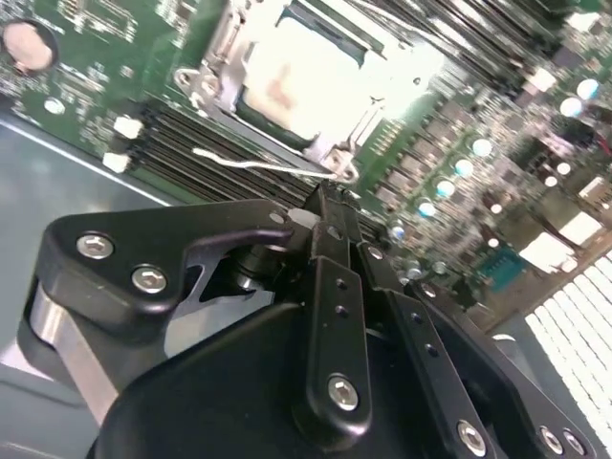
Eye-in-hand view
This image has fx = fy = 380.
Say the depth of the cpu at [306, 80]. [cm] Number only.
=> 17.1
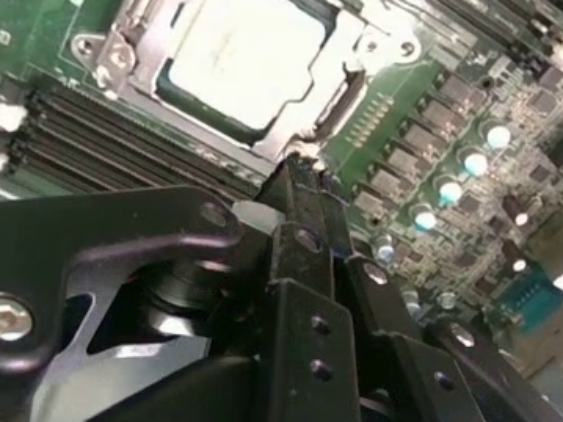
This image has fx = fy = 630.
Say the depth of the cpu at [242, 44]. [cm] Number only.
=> 20.4
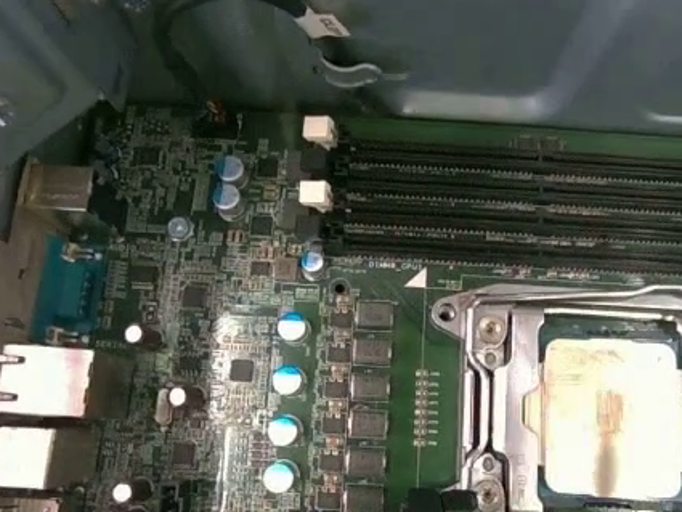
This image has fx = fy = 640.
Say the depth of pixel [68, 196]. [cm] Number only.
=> 17.6
